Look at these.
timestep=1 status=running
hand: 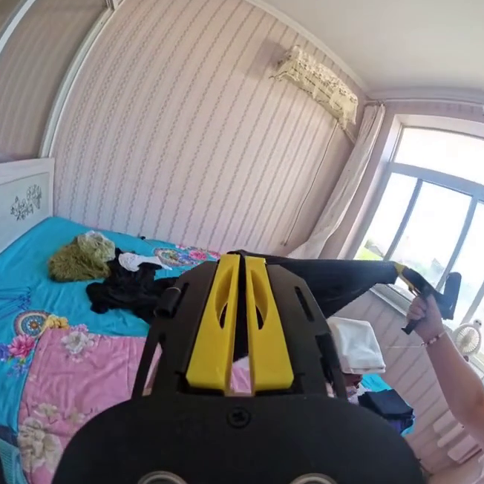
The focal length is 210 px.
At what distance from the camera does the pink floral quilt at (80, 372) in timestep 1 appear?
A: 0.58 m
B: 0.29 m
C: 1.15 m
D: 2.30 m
A
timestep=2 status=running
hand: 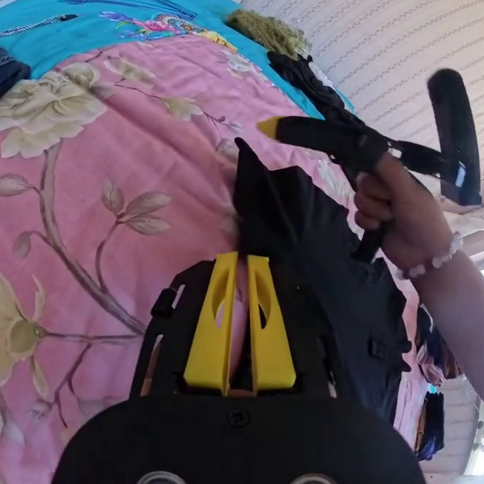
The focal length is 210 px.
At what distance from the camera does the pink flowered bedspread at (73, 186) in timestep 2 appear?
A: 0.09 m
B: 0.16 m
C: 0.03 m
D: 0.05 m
B
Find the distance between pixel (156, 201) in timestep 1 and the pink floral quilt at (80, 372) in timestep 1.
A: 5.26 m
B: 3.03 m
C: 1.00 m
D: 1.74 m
D
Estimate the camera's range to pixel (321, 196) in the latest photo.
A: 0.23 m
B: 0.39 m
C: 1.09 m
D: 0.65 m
B
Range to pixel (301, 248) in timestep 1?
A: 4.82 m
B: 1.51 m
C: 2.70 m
C
